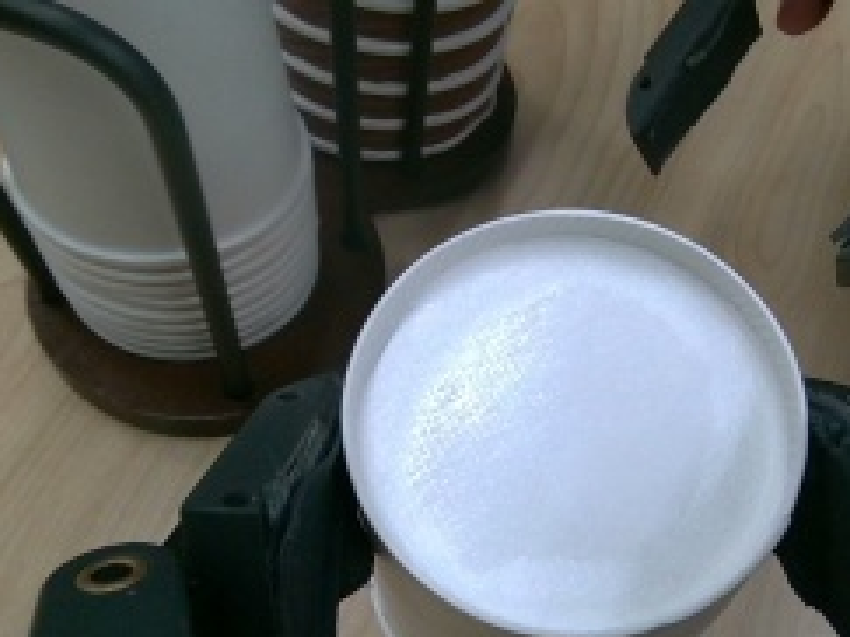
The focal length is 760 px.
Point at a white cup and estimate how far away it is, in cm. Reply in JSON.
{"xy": [575, 411], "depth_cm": 9.1}
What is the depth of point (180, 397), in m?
0.215
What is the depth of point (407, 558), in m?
0.082
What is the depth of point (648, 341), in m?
0.095
